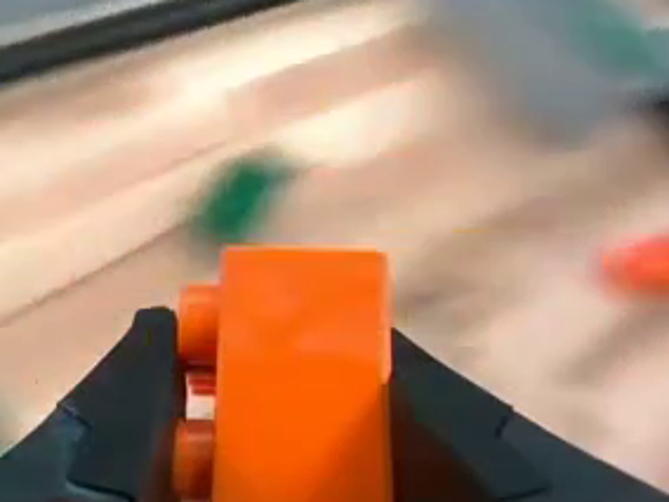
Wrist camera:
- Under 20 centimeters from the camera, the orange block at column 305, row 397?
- Yes
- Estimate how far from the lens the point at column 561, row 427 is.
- 47.9 centimeters
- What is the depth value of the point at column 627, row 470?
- 48.4 centimeters
